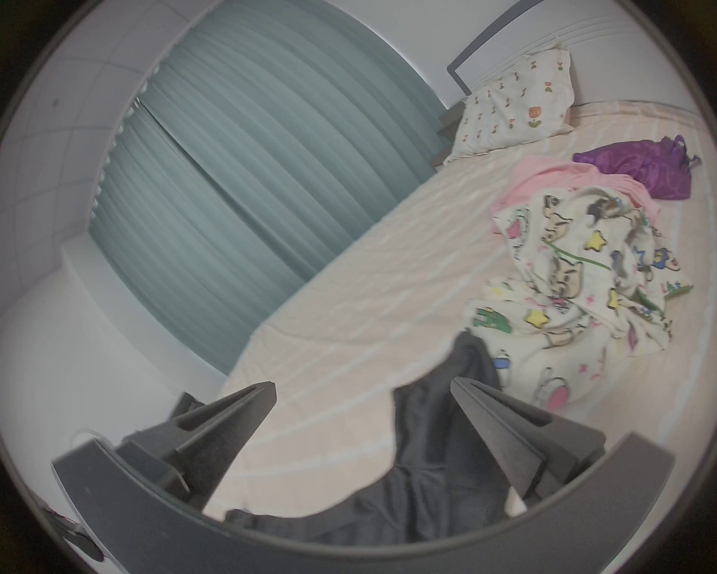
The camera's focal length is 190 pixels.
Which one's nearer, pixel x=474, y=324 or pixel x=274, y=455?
Between pixel x=274, y=455 and pixel x=474, y=324, the nearer to the camera turns out to be pixel x=474, y=324.

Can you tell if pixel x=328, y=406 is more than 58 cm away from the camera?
no

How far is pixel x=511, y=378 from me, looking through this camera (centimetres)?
Seen from the camera, pixel x=511, y=378 lies at a depth of 12.5 cm.

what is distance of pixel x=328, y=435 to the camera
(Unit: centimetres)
From the lens, pixel x=328, y=435 is about 24.4 cm away.

